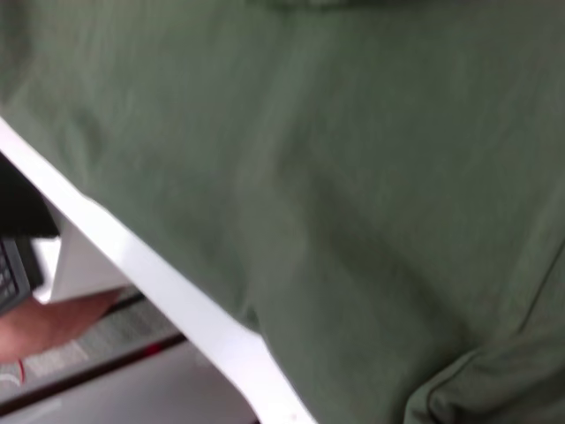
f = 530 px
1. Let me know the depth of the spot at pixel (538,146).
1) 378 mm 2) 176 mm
2) 176 mm
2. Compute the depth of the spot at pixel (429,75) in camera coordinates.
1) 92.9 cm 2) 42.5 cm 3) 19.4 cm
3) 19.4 cm
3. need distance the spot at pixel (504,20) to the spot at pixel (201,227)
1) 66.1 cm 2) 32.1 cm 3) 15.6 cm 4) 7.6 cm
3) 15.6 cm
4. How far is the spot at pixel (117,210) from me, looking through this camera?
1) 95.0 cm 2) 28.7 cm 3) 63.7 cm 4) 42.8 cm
2) 28.7 cm
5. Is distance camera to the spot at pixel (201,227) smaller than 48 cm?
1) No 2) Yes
2) Yes
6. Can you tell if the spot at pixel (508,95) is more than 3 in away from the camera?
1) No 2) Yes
2) Yes
